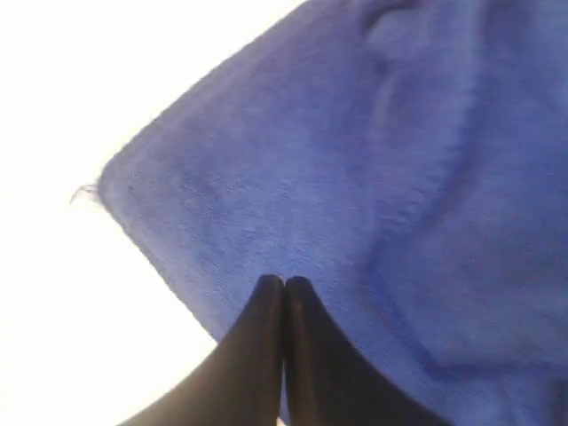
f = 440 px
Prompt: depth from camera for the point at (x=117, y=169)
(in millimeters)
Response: 171 millimeters

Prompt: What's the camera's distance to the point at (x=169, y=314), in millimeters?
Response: 180 millimeters

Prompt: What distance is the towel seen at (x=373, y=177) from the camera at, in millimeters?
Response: 162 millimeters

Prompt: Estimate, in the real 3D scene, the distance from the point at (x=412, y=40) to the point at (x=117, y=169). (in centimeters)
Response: 11.8 centimeters

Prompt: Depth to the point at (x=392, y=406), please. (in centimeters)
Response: 6.4 centimeters

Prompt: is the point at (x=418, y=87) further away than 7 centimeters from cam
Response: yes

